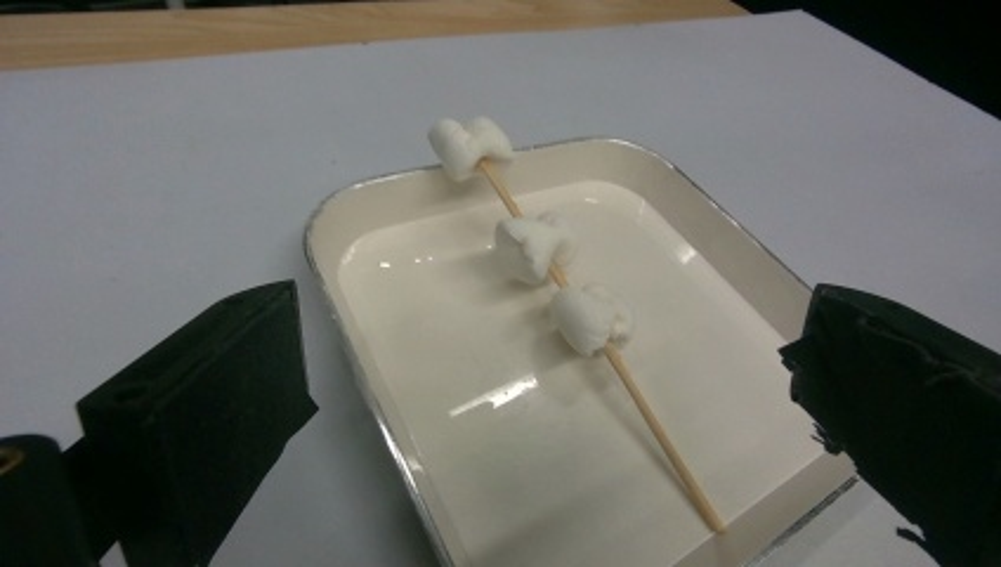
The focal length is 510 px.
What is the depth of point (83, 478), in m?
0.057
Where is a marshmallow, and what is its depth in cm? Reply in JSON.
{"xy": [470, 142], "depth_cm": 17.6}
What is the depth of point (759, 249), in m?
0.187
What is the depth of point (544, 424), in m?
0.147
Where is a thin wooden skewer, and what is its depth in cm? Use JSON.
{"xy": [558, 277], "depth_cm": 17.3}
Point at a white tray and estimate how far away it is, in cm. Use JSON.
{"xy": [544, 485], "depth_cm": 13.5}
